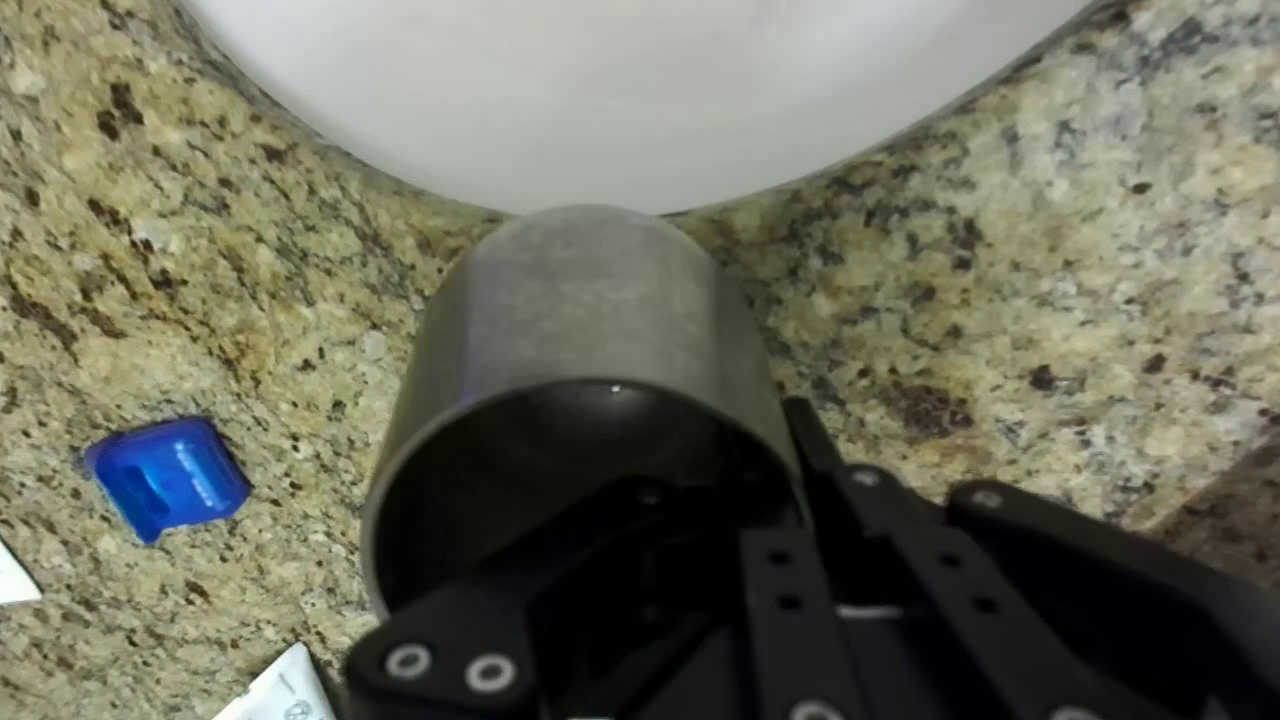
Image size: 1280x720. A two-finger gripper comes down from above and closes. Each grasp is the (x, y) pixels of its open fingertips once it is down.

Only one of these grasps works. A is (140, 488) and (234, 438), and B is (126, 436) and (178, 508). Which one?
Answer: A

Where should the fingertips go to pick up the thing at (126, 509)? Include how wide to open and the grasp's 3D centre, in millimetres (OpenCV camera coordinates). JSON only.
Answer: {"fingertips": [[126, 402], [216, 531]], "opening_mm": 63, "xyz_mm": [-184, 42, 289]}

